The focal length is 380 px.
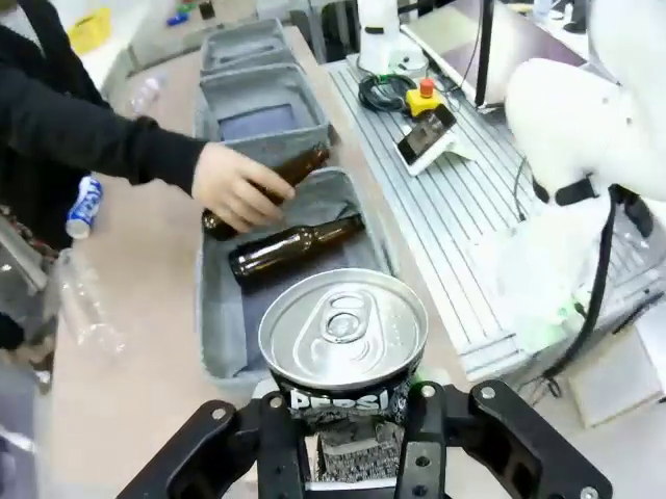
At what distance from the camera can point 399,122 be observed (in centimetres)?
91.5

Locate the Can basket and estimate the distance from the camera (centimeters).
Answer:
(244, 48), 97.4 centimeters

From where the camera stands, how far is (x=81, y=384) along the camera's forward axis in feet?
1.473

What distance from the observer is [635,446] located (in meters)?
0.916

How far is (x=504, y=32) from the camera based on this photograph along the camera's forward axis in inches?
37.29

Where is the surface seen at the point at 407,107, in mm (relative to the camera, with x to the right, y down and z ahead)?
(188, -390, 924)

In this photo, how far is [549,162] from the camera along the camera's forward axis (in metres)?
0.373

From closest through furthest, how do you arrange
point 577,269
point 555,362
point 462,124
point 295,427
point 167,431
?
point 295,427 → point 167,431 → point 577,269 → point 555,362 → point 462,124

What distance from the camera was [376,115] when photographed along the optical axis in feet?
3.087

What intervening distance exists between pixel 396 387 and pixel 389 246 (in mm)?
339

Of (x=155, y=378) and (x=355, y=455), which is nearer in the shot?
(x=355, y=455)

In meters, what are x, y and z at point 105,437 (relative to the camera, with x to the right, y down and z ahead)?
(-0.311, 0.245, 0.402)

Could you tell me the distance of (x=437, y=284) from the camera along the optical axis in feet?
2.113

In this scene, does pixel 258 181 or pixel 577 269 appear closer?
pixel 258 181

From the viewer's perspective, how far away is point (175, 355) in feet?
1.531

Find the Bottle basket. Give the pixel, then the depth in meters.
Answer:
(214,308), 0.452 meters

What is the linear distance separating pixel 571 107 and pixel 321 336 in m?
0.361

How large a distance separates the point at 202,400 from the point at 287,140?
391mm

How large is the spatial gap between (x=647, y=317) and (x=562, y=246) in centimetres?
60.6
